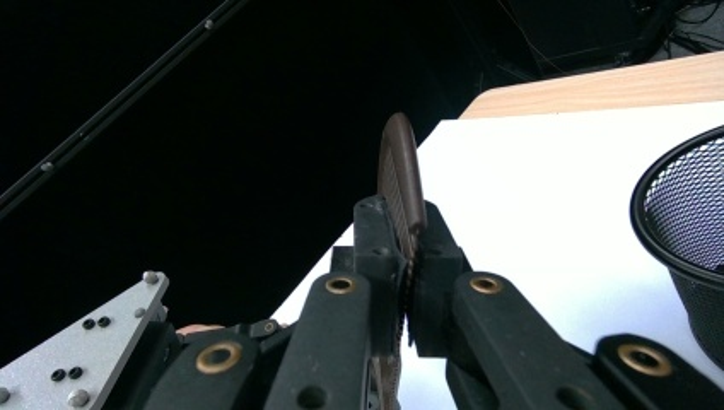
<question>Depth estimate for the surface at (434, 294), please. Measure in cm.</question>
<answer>About 8.0 cm from the camera.</answer>
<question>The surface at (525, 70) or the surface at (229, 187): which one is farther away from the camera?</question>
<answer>I'd go with the surface at (525, 70).</answer>
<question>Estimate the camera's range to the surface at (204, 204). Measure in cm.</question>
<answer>110.2 cm.</answer>
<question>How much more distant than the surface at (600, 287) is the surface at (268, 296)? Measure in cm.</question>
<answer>Just about 100.3 cm.</answer>
